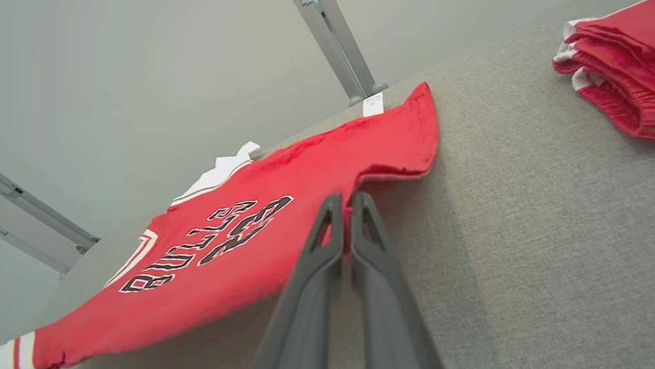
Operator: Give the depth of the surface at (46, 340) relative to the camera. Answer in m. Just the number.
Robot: 0.260
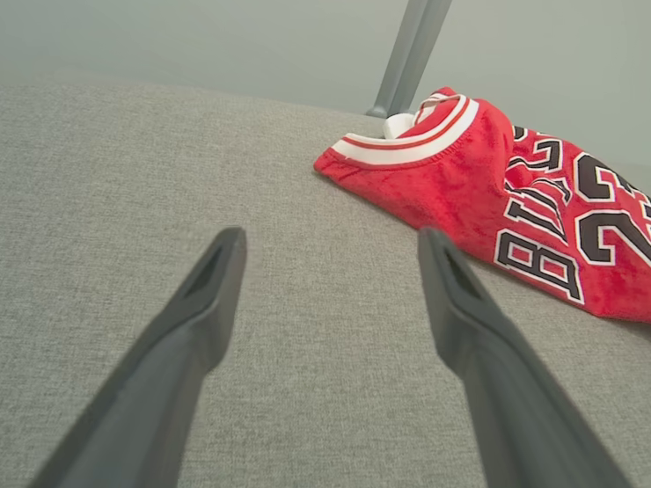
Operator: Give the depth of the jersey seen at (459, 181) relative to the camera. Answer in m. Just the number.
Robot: 0.284
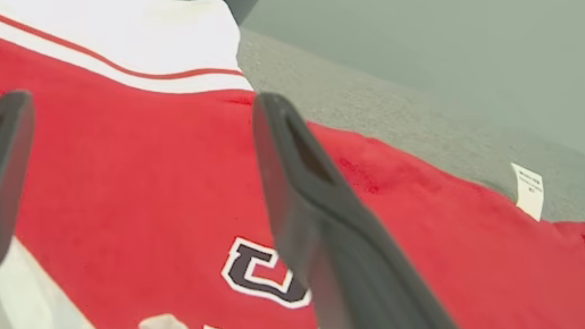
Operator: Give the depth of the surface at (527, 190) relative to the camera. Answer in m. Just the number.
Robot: 0.420
